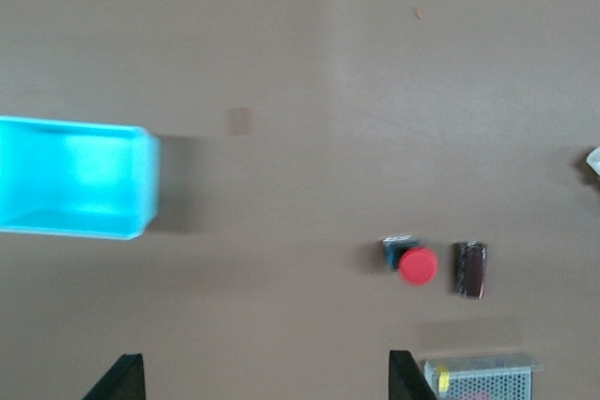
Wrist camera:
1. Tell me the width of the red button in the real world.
approx. 1.6 inches
